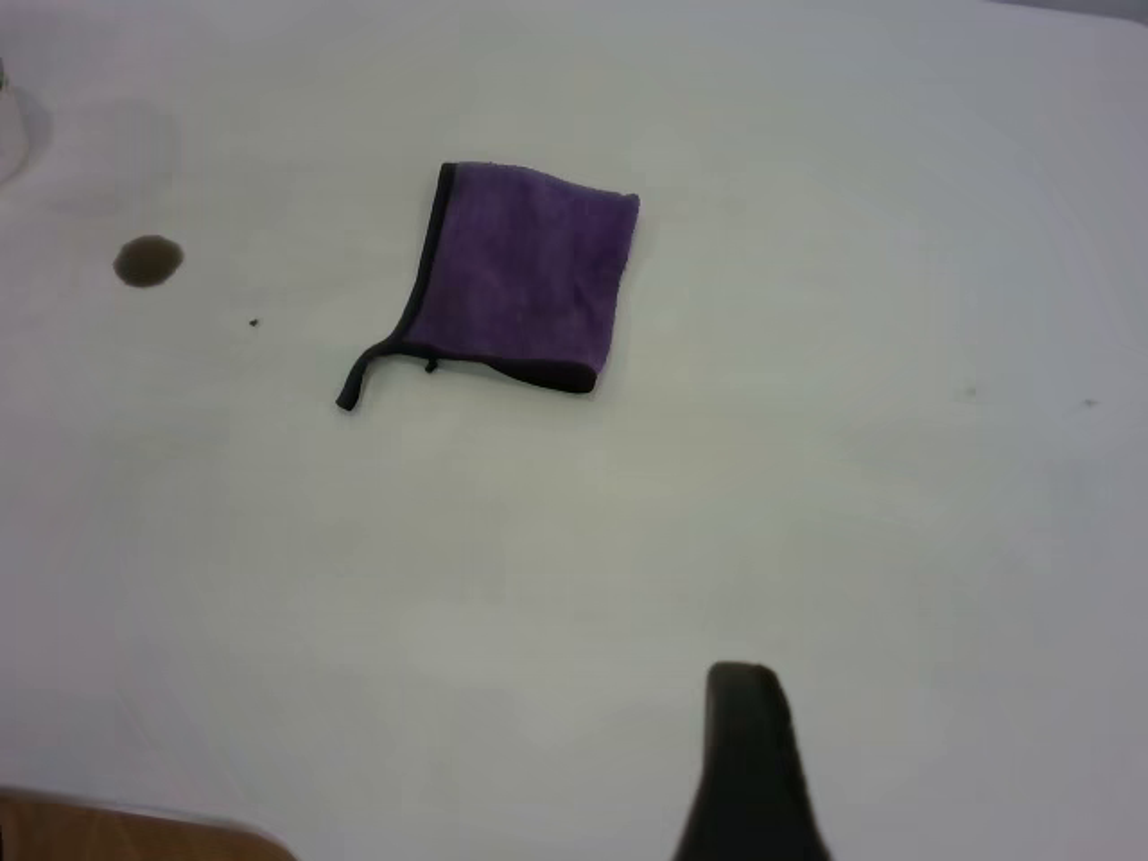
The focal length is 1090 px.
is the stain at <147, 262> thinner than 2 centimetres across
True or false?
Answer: False
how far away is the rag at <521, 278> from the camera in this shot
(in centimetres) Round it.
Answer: ~57 centimetres
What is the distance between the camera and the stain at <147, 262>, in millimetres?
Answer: ~587 millimetres
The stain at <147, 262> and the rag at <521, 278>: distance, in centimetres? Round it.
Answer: ~20 centimetres
